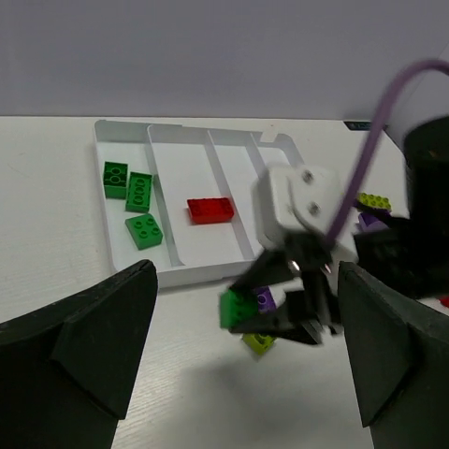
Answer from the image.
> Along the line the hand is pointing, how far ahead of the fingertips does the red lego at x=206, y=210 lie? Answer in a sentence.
The forward distance from the fingertips along the gripper's pointing direction to the red lego at x=206, y=210 is 26.7 cm.
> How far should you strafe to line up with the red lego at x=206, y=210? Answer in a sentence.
The horizontal offset in the image from the tool tip to the red lego at x=206, y=210 is 7.1 cm to the left.
